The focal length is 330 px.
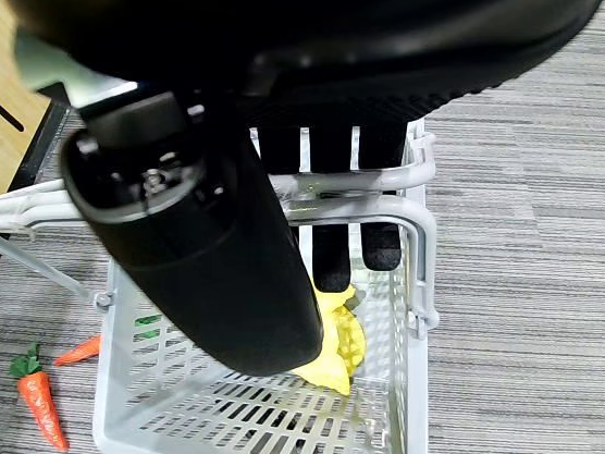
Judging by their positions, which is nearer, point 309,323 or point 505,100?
point 309,323

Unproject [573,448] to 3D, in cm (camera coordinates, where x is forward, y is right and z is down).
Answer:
(53.9, 46.1, 37.5)

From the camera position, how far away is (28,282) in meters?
0.670

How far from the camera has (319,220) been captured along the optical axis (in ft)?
0.398

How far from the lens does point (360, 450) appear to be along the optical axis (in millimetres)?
288

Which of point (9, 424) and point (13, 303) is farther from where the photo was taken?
point (13, 303)

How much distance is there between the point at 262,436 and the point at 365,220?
0.880ft

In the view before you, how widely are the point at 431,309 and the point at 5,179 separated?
0.869 meters

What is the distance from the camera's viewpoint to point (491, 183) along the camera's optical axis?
77.2cm

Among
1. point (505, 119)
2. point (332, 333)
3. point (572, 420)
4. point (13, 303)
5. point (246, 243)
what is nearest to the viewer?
point (246, 243)

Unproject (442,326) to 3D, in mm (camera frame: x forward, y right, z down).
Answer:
(633, 273, 193)

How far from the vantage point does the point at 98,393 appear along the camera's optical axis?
0.932 ft

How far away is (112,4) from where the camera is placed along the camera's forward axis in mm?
40

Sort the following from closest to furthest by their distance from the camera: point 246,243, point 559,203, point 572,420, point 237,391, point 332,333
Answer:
point 246,243 → point 237,391 → point 332,333 → point 572,420 → point 559,203

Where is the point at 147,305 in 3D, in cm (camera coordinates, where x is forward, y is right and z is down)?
(33.0, -15.7, 7.9)

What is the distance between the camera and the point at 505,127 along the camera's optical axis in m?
0.842

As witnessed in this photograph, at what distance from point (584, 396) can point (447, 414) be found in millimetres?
255

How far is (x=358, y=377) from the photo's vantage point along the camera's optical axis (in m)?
0.454

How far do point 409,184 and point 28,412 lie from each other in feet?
2.516

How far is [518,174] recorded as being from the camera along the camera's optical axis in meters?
0.782

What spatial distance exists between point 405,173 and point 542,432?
68.2 cm

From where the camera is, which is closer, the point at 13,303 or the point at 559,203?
the point at 13,303

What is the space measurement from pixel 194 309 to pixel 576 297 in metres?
0.827
